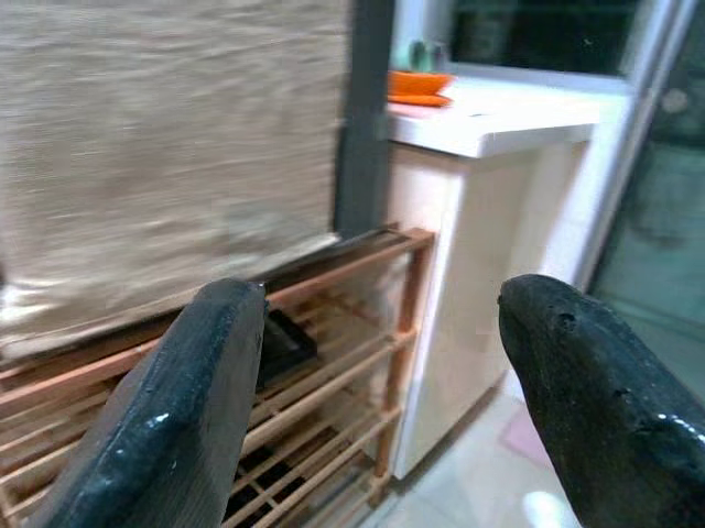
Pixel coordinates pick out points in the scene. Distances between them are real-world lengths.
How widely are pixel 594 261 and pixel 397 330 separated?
0.747m

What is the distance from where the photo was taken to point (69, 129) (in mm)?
300

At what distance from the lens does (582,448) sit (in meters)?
0.071

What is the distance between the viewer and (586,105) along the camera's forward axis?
100.4 cm

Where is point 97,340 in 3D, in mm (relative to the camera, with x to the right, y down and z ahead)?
(-220, 72, 380)

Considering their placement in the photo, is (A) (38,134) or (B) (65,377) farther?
(B) (65,377)

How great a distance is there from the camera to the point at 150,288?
0.377 m

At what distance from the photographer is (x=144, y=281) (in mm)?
371

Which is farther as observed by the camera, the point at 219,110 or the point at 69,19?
the point at 219,110

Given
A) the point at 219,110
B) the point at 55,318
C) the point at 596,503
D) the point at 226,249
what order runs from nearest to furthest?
the point at 596,503 → the point at 55,318 → the point at 219,110 → the point at 226,249

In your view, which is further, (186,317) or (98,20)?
(98,20)

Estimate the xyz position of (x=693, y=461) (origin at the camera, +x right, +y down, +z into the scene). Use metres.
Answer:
(0.041, 0.025, 0.053)

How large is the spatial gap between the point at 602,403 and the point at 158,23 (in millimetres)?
363

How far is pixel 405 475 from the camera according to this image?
3.379ft

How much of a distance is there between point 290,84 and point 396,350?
0.504 meters

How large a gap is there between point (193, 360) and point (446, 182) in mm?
648

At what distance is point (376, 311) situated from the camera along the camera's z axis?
0.801 m

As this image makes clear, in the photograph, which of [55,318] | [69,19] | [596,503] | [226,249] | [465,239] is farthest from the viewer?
[465,239]

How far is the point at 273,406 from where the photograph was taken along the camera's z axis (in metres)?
0.603

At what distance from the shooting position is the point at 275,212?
1.513 feet

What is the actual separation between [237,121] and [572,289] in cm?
36.4

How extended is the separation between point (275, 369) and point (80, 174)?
39.2cm

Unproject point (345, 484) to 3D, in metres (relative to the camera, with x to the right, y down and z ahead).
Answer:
(-0.013, 0.454, 0.878)
